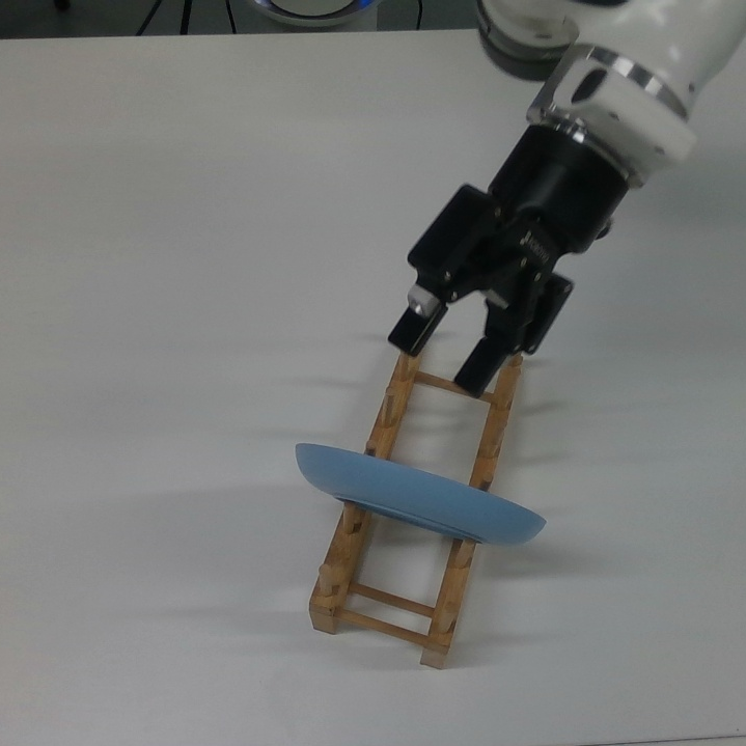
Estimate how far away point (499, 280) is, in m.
0.56
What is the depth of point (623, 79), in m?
0.50
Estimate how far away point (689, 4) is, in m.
0.54
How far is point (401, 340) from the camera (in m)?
0.55
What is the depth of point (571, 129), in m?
0.56
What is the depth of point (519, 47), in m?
0.65
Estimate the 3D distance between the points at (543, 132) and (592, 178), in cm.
4.2
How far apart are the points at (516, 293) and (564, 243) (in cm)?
4.4
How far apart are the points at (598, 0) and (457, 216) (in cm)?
15.8
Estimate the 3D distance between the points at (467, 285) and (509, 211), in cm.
5.3
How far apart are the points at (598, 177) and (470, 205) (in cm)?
8.4
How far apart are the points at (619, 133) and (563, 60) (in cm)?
7.0
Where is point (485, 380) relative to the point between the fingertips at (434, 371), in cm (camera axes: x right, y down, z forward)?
3.5, 0.5, 3.0
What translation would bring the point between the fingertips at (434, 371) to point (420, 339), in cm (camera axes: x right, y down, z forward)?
-1.0, -1.9, -4.6
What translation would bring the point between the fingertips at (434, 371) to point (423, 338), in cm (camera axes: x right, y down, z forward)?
-0.8, -1.9, -4.7
